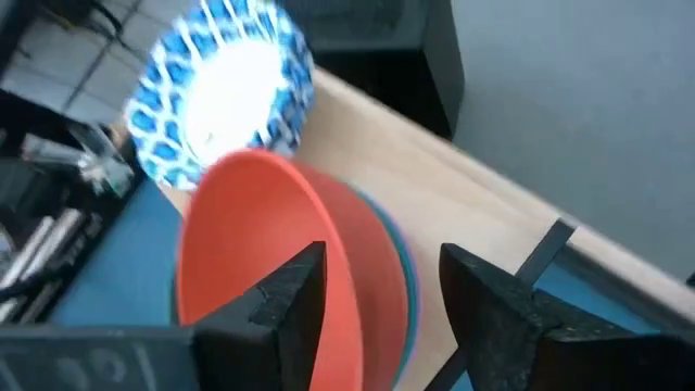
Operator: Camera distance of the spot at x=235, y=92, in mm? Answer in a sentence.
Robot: From the viewpoint of this photo, the spot at x=235, y=92 is 325 mm away.
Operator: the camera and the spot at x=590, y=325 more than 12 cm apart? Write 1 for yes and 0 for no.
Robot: 0
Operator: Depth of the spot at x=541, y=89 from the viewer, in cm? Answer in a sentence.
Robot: The camera sees the spot at x=541, y=89 at a depth of 118.9 cm.
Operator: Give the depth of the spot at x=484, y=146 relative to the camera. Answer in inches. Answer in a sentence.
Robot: Measured from the camera, the spot at x=484, y=146 is 47.7 in away.
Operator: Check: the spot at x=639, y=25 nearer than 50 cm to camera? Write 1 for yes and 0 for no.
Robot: 0
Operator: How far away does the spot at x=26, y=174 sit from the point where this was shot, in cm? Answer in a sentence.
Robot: Along the camera's viewing axis, the spot at x=26, y=174 is 51.5 cm out.
